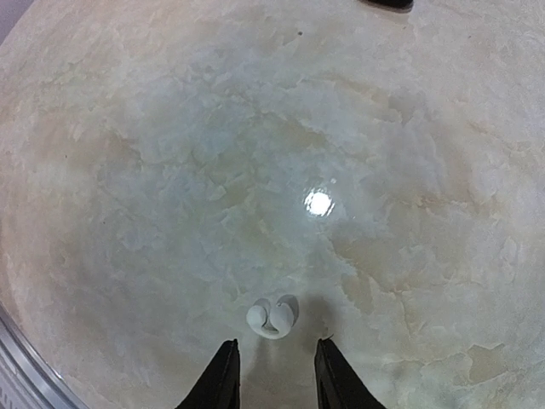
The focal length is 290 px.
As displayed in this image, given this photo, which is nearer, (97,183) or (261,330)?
(261,330)

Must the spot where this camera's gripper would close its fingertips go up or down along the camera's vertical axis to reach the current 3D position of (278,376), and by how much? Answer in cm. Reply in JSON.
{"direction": "down", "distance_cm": 5.4}

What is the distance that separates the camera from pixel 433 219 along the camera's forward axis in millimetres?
165

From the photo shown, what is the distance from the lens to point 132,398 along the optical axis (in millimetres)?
165

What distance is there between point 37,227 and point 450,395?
1.173 feet

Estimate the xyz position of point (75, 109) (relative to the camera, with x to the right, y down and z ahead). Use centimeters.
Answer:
(-19.1, -9.0, 22.5)

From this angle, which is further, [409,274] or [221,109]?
[221,109]

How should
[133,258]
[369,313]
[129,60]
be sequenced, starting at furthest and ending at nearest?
1. [129,60]
2. [133,258]
3. [369,313]

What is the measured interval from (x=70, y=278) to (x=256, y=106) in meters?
0.20

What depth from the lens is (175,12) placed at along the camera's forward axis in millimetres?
232

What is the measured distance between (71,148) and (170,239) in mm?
138

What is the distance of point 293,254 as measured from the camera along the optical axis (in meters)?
0.17

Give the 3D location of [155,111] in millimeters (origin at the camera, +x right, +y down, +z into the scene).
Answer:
(-93, -72, 208)

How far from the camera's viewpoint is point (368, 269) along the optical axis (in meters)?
0.17

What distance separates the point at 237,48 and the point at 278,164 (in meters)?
0.11

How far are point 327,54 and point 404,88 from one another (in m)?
0.06

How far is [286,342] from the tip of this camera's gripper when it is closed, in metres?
0.08

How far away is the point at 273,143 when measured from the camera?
189 mm

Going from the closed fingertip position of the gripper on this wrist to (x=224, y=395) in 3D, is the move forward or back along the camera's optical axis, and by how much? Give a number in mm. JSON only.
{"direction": "back", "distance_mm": 26}

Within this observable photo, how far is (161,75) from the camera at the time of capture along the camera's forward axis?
215mm

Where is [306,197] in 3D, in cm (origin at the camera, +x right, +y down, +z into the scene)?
(2.0, -0.4, 17.9)

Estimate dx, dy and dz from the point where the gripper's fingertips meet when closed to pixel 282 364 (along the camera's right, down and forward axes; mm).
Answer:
(4, 46, 67)

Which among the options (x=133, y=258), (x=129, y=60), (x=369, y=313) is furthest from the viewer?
(x=129, y=60)

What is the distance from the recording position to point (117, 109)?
0.21 metres

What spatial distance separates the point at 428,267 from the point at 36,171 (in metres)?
0.34

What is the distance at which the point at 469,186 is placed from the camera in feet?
0.54

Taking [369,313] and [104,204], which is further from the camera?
[104,204]
